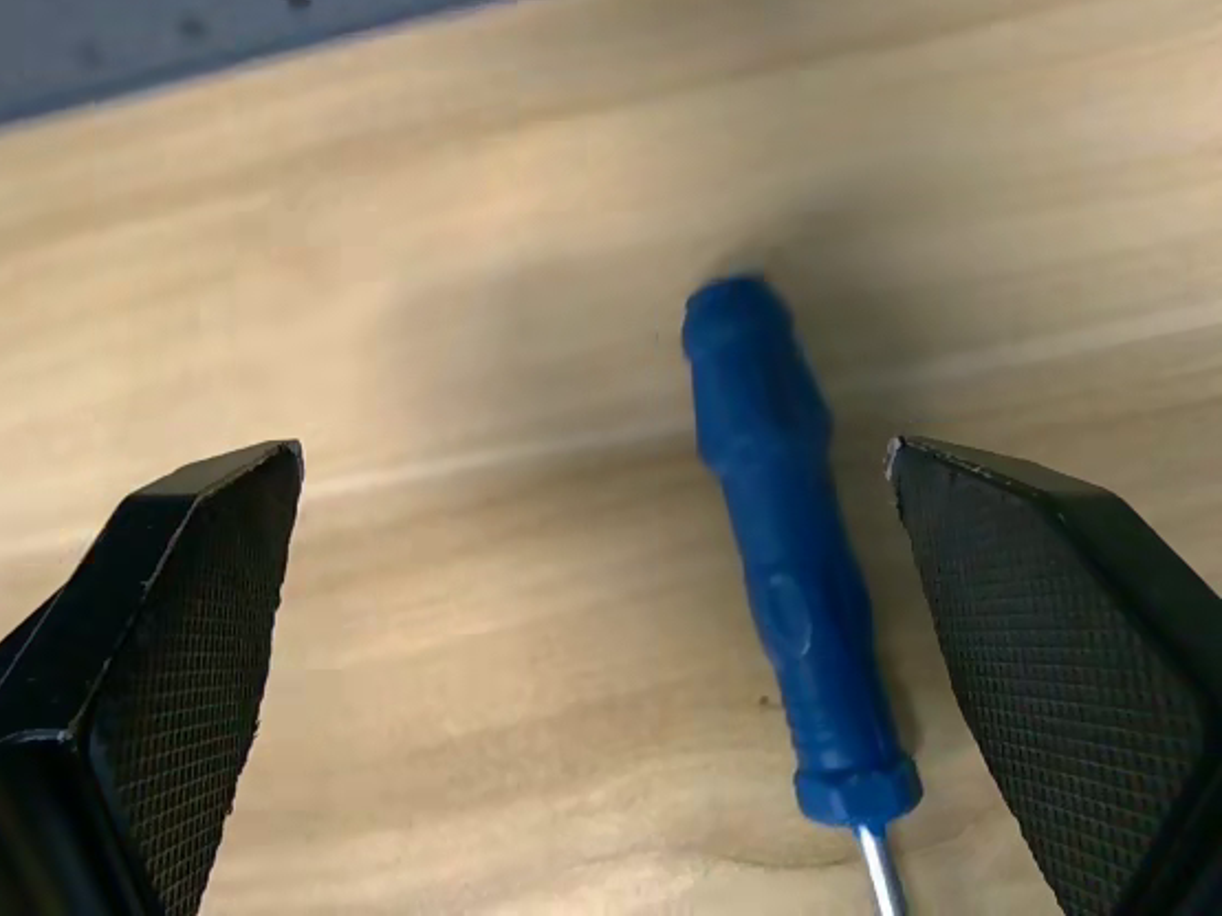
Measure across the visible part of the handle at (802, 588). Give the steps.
Actual span ≈ 8.6 cm
Edge pixels: (727, 281), (861, 824)
Span in the image = √((861 - 727)² + (824 - 281)²) = 559 px
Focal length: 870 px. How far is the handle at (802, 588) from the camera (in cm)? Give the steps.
Depth = focal length · actual span / span in the image = 870 · 8.6 / 559 = 13.4 cm
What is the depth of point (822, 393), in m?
0.16
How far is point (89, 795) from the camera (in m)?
0.06
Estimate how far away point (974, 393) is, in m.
0.15
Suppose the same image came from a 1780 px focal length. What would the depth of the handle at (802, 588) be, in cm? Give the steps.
Depth = focal length · actual span / span in the image = 1780 · 8.6 / 559 = 27.4 cm
